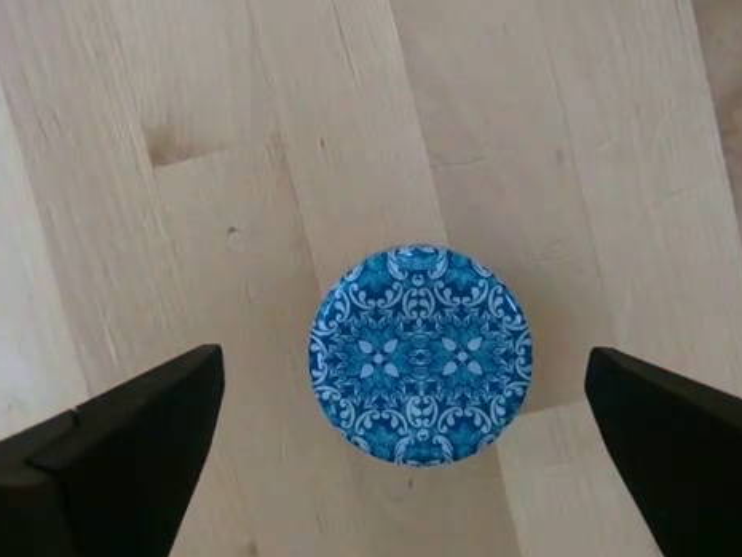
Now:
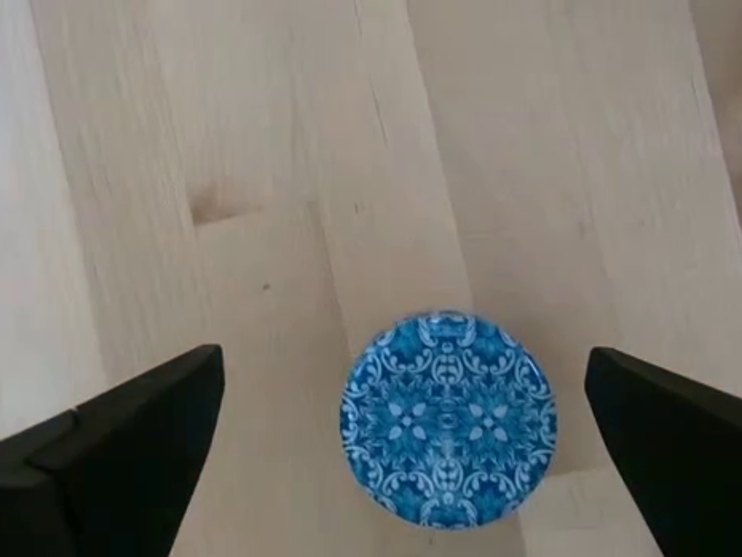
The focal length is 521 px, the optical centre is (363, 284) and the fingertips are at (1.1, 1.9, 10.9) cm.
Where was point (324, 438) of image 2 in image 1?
[293, 379]
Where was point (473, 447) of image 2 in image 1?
[447, 382]
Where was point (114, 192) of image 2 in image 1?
[65, 133]
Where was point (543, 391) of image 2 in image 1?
[518, 322]
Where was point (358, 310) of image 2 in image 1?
[327, 248]
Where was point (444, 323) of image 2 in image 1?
[414, 255]
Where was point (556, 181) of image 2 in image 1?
[531, 106]
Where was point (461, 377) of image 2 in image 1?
[433, 311]
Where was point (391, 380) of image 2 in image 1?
[361, 317]
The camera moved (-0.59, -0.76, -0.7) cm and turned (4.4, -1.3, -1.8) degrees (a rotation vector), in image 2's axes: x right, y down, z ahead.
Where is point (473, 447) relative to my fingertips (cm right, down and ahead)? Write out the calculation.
Same point in image 1: (447, 382)
Lens distortion: small
With the camera's turn undone = (447, 382) rotated by (-4.4, 1.3, 1.8) degrees = (457, 427)
Shift in y = 427 − 447 = -20 px
Pixels from centre = 427 − 284 = 143 px
Depth = (focal length × move down − pixels from centre × move ahead) / shift = (521 × (-0.76) − 143 × (-0.7)) / (-20) = (-395.96 − (-100.1)) / (-20) = -295.86 / (-20) = 14.8 cm
Right of the camera = (x − centre x) × depth / focal length = (473 − 363) × 14.8 / 521 = 3.1 cm
Down from the camera = (y − centre y) × depth / focal length = (447 − 284) × 14.8 / 521 = 4.6 cm
Offset = (right, down, depth) − fingertips = (3.1, 4.6, 14.8) − (1.1, 1.9, 10.9) = (2.0, 2.7, 3.9) cm
Between the fingers? no
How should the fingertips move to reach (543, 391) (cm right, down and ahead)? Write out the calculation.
Same point in image 1: (518, 322)
Lens distortion: small
With the camera's turn undone = (518, 322) rotated by (-4.4, 1.3, 1.8) degrees = (530, 368)
Shift in y = 368 − 391 = -23 px
Pixels from centre = 368 − 284 = 84 px
Depth = (focal length × move down − pixels from centre × move ahead) / shift = (521 × (-0.76) − 84 × (-0.7)) / (-23) = (-395.96 − (-58.8)) / (-23) = -337.16 / (-23) = 14.7 cm
Right of the camera = (x − centre x) × depth / focal length = (543 − 363) × 14.7 / 521 = 5.1 cm
Down from the camera = (y − centre y) × depth / focal length = (391 − 284) × 14.7 / 521 = 3.0 cm
Offset = (right, down, depth) − fingertips = (5.1, 3.0, 14.7) − (1.1, 1.9, 10.9) = (4.0, 1.1, 3.8) cm
Between the fingers? no
